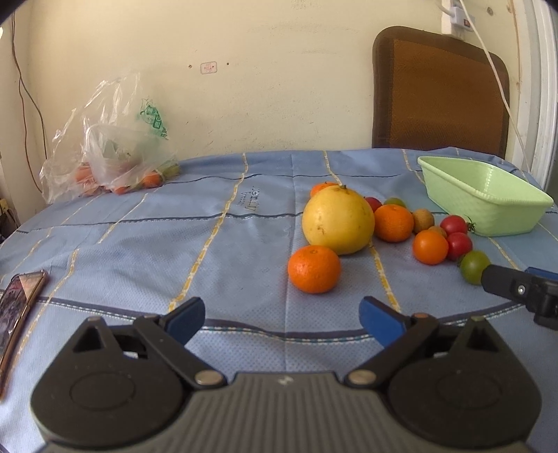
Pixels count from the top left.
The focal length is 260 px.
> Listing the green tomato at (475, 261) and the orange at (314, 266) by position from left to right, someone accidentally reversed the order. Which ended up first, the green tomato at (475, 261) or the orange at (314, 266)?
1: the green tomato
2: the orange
1
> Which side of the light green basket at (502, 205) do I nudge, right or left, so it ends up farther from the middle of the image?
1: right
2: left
2
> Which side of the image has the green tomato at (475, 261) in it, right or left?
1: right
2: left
1
